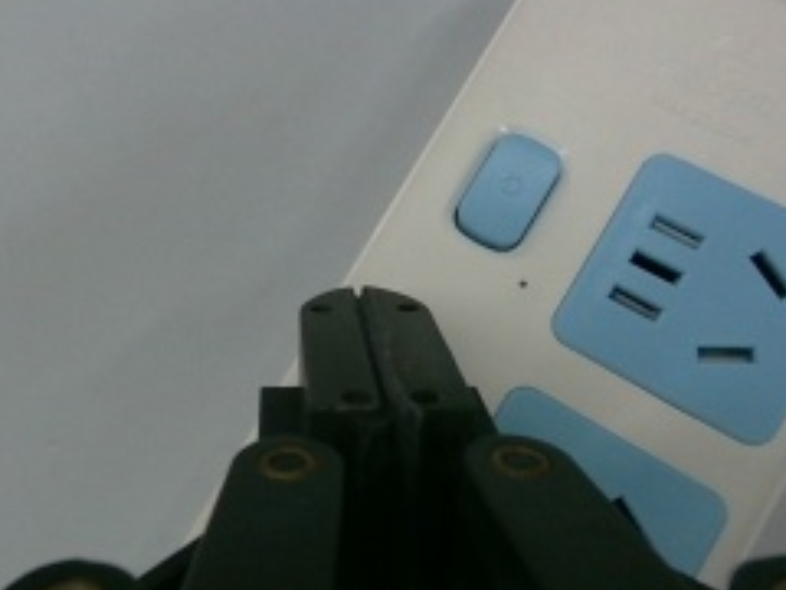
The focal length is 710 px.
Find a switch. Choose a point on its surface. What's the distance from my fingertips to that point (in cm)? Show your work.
Where the fingertips would meet: pixel (362, 346), depth ≈ 11.4 cm
Switch: pixel (505, 191), depth ≈ 11.3 cm
Ahead = object depth - fingertip depth = 11.3 - 11.4 = -0.1 cm
Right of the fingertips ≈ 2.3 cm
Down from the fingertips ≈ -2.5 cm
Straight-line distance = sqrt(ahead^2 + right^2 + down^2) = sqrt((-0.1)^2 + 2.3^2 + (-2.5)^2) = 3.4 cm
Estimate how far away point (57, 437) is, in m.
0.155
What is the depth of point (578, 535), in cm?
6.0
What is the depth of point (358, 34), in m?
0.159
